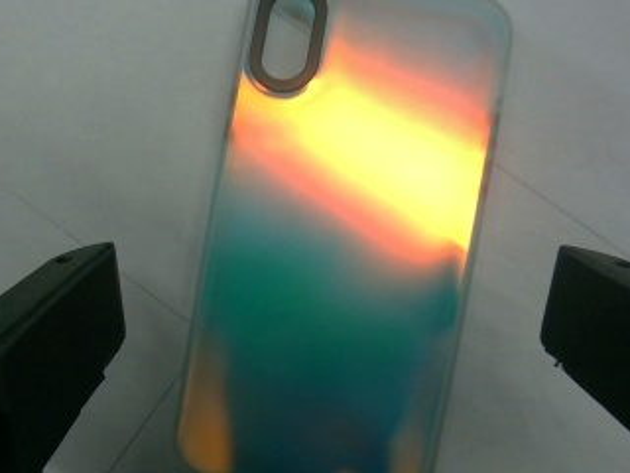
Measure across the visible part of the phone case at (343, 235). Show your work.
True size ~ 8.0 cm
Opposite edges: (212, 212), (473, 258)
Size in pixels = sqrt((473 - 212)**2 + (258 - 212)**2) = 265 px
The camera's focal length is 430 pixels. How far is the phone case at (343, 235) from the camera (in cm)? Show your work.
Distance = focal length * true size / size in pixels = 430 * 8.0 / 265 = 13.0 cm
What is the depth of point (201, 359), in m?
0.132
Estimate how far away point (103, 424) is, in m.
0.134
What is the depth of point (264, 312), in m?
0.130
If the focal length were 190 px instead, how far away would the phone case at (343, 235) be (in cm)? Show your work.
Distance = focal length * true size / size in pixels = 190 * 8.0 / 265 = 5.7 cm
